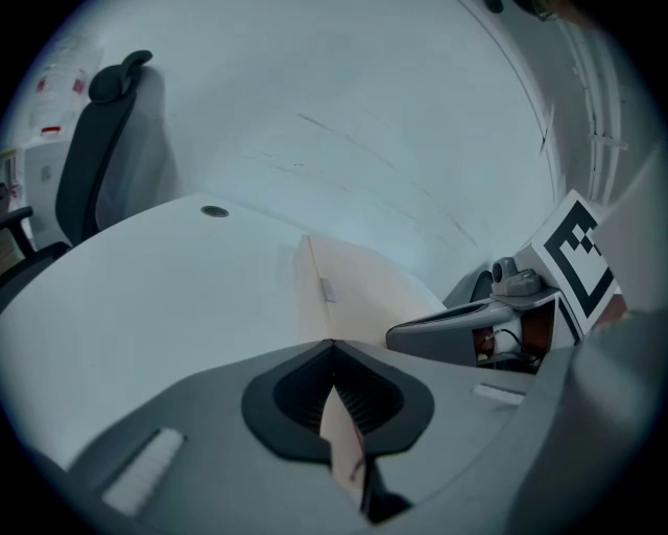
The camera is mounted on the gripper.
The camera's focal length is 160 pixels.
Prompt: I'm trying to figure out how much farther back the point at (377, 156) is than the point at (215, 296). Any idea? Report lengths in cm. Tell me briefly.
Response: 25.8 centimeters farther.

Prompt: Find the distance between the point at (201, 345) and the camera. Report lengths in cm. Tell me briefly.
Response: About 11.8 centimeters.

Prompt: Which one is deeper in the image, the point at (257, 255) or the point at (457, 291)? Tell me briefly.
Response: The farther one is the point at (457, 291).

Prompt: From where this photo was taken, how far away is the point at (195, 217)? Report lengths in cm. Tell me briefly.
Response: The point at (195, 217) sits about 26.5 centimeters away.

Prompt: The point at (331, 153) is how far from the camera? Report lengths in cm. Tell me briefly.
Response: That's 40.6 centimeters.

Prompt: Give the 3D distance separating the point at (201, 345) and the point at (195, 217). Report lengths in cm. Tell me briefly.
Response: Around 28.5 centimeters, point to point.

